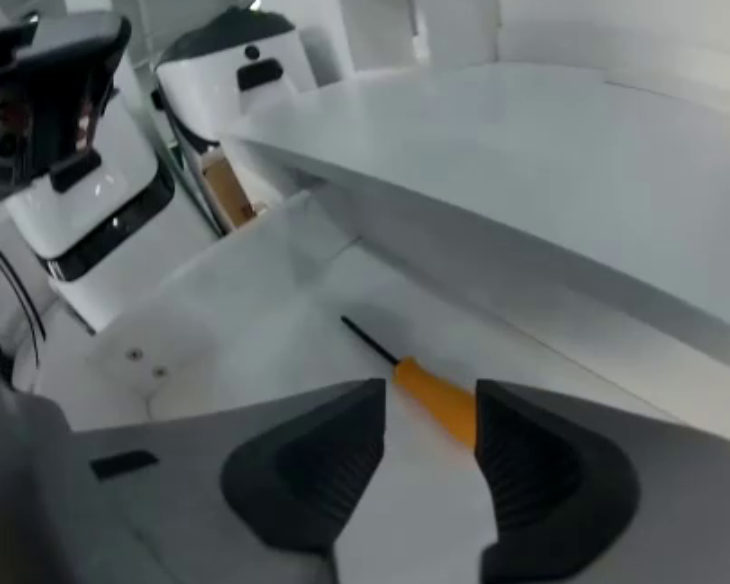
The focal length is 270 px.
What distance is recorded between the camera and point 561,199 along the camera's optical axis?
0.336 ft

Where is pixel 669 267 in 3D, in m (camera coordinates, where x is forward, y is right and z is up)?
(0.064, 0.114, 0.004)

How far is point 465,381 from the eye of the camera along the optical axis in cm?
18.5

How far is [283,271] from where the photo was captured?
0.915 ft

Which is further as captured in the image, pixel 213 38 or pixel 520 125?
pixel 213 38

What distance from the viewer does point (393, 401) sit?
0.194 m

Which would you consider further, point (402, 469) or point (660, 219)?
point (402, 469)

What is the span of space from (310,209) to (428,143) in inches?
5.45

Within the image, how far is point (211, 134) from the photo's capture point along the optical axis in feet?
2.557

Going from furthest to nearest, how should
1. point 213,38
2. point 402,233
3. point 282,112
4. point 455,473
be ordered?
point 213,38 → point 282,112 → point 402,233 → point 455,473

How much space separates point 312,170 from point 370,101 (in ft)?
0.584

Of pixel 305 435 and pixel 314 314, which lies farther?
pixel 314 314

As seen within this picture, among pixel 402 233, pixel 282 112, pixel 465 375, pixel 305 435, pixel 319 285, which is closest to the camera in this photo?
pixel 305 435

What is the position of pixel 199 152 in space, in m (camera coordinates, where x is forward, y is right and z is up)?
(0.839, -0.604, 0.458)

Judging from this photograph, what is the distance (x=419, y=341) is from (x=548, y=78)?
16.93 inches

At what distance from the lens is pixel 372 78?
46.3cm

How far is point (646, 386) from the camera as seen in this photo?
0.385 feet

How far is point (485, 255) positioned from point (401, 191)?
7.7cm

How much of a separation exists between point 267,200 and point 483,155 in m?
0.368

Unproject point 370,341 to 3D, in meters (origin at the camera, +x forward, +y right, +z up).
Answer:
(0.221, 0.004, -0.040)

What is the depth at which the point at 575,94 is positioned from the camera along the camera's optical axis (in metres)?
0.201

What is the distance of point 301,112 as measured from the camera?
13.98 inches

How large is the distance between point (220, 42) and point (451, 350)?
105.8 cm
